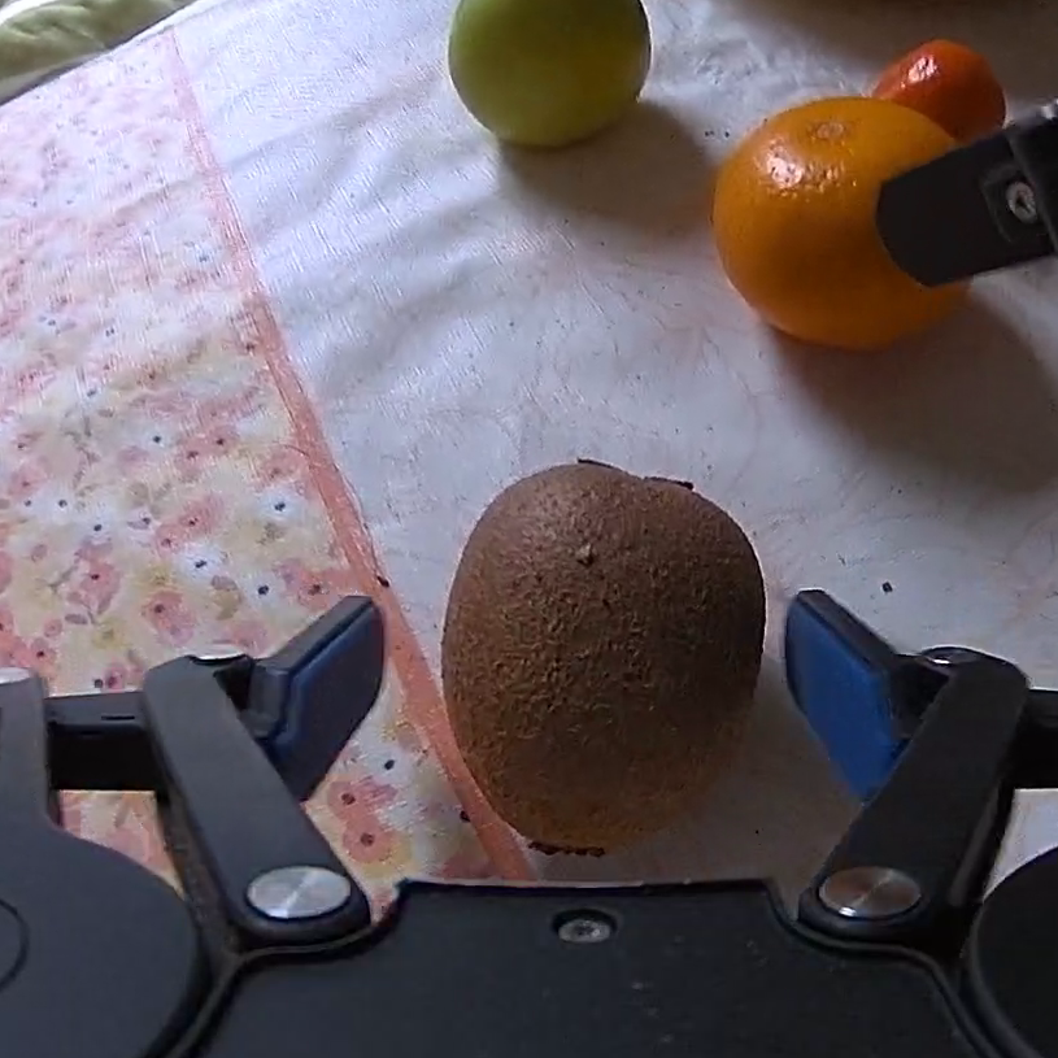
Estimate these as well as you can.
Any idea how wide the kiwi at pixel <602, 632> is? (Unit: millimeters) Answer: 45mm
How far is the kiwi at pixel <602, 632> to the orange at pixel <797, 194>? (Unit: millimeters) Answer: 102mm
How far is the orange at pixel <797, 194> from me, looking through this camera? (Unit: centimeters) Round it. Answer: 19cm
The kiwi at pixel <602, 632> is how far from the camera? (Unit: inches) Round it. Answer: 5in
